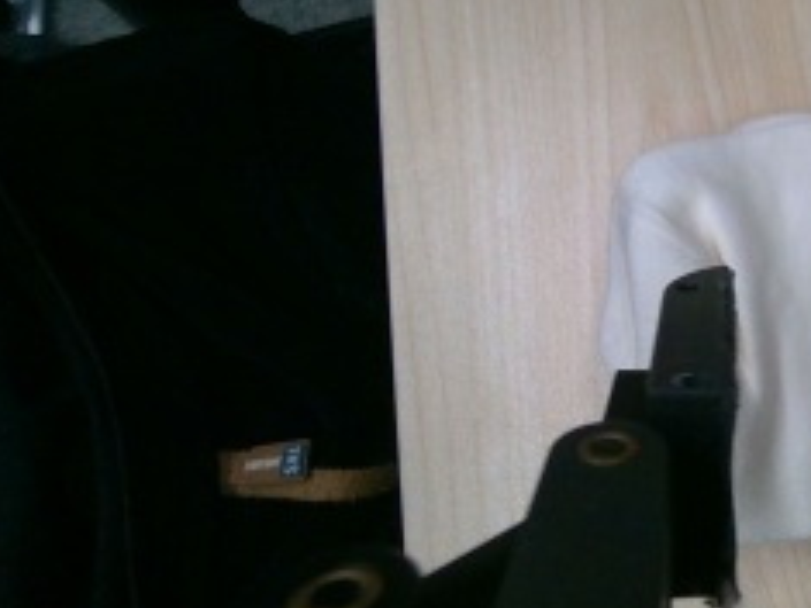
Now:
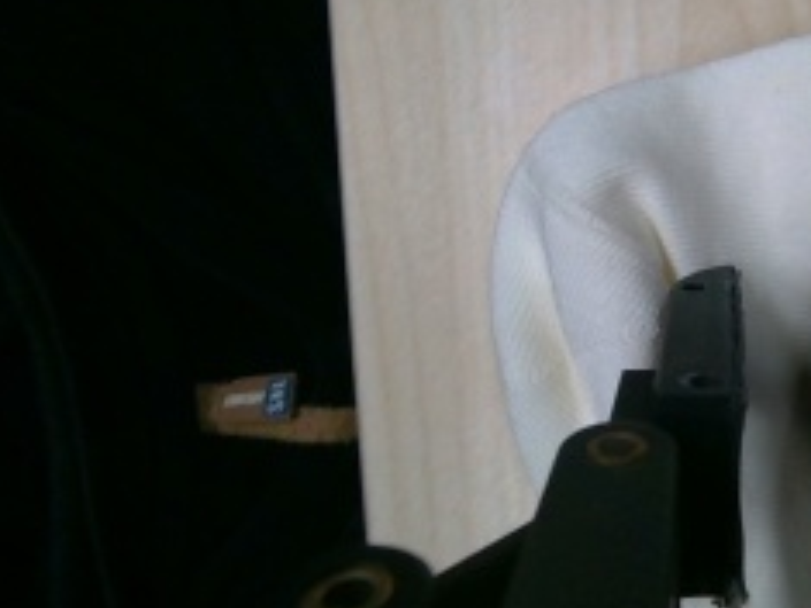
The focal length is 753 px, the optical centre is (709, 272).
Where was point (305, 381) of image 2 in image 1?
[317, 447]
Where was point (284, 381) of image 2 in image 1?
[299, 447]
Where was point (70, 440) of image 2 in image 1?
[118, 498]
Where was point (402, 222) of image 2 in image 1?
[433, 300]
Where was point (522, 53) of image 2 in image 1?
[525, 176]
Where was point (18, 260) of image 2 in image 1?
[82, 344]
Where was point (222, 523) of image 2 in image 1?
[239, 575]
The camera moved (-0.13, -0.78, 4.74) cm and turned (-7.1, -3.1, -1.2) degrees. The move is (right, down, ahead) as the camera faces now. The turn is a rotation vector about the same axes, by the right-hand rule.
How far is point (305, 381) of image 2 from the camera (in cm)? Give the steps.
Same point in image 1: (317, 447)
Lens distortion: small
With the camera's turn undone = (317, 447) rotated by (7.1, 3.1, 1.2) degrees = (372, 340)
Disparity in x = 372 - 305 = 67 px
Pixels from centre = 372 - 709 = -337 px
Depth = (focal length * move right - pixels from centre * move ahead) / disparity = (753 * (-0.13) - (-337) * 4.74) / 67 = (-97.89 - (-1597.38)) / 67 = 1499.49 / 67 = 22.4 cm
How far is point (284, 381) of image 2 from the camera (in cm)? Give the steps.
Same point in image 1: (299, 447)
Lens distortion: small
With the camera's turn undone = (299, 447) rotated by (7.1, 3.1, 1.2) degrees = (355, 340)
Disparity in x = 355 - 284 = 71 px
Pixels from centre = 355 - 709 = -354 px
Depth = (focal length * move right - pixels from centre * move ahead) / disparity = (753 * (-0.13) - (-354) * 4.74) / 71 = (-97.89 - (-1677.96)) / 71 = 1580.07 / 71 = 22.3 cm
